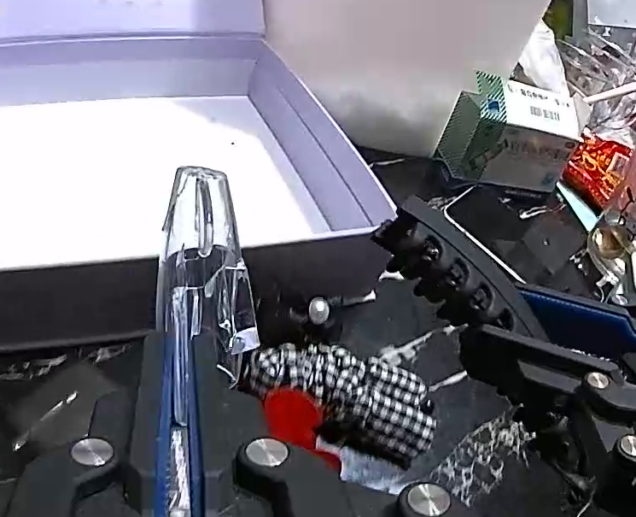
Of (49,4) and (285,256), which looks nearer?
(285,256)

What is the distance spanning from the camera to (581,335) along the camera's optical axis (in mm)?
176

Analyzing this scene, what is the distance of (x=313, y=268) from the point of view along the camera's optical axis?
0.882ft

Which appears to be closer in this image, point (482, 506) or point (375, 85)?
point (482, 506)

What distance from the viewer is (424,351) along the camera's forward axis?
301 millimetres

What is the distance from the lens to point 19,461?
187 mm

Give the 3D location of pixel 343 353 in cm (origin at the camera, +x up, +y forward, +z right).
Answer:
(-4.6, 25.3, 1.4)

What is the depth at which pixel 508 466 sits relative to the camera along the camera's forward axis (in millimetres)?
263

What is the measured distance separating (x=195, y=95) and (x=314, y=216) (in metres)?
0.156

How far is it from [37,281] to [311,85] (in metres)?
0.286

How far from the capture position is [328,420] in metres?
0.238

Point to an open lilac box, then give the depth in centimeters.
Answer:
(49, 272), 19.5 centimeters

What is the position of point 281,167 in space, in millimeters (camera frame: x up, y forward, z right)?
(66, 375, -26)

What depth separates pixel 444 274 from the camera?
6.63 inches

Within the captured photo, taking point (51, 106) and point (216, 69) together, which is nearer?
point (51, 106)

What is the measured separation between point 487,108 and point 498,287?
246mm

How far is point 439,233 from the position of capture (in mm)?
172

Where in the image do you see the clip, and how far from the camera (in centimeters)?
(450,267), 17.0 centimeters

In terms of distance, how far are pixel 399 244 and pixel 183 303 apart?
0.257 feet
